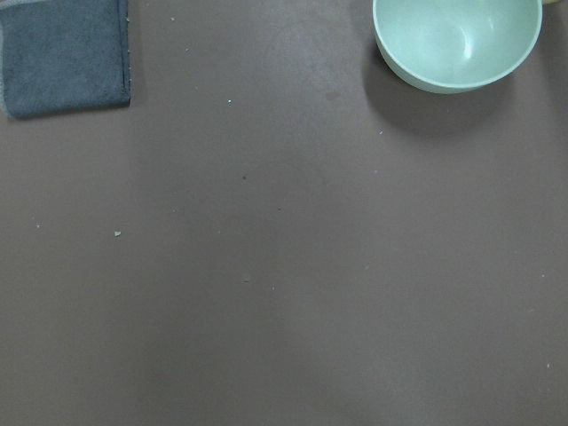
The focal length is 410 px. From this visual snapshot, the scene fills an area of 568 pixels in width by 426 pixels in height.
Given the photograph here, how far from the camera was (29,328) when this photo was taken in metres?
0.375

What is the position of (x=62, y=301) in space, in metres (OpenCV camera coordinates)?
(-0.204, 0.082, 0.376)

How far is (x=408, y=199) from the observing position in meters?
0.367

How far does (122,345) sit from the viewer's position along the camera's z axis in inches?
14.52

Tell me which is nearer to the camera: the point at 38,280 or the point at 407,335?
the point at 407,335

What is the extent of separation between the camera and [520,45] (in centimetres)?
33.2

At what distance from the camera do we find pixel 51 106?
15.27 inches

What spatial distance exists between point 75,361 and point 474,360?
0.351m

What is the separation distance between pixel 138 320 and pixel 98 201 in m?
0.117

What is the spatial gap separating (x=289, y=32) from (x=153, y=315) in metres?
0.292

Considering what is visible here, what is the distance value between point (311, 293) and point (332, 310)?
0.075ft

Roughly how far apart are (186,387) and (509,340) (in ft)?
0.927

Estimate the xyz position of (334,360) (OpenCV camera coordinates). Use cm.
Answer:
(4.3, 13.0, 35.6)

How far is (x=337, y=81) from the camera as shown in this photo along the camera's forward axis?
0.381m

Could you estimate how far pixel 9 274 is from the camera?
38.1cm

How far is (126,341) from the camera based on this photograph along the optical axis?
1.210 feet

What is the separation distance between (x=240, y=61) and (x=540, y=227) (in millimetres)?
309

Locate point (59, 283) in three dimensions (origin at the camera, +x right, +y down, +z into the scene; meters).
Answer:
(-0.207, 0.066, 0.377)

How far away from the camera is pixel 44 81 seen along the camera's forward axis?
391 millimetres

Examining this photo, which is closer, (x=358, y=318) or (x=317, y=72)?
(x=358, y=318)

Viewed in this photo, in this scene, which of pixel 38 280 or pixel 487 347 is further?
pixel 38 280
